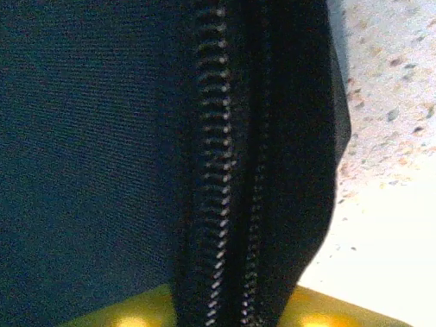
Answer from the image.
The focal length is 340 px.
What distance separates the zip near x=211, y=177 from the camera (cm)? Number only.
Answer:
6.6
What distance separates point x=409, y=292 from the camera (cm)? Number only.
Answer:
11.4
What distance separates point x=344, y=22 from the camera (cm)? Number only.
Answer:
9.6
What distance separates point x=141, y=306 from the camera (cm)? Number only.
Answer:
7.4
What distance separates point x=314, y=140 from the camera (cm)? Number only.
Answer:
6.9
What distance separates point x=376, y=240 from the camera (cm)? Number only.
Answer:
11.4
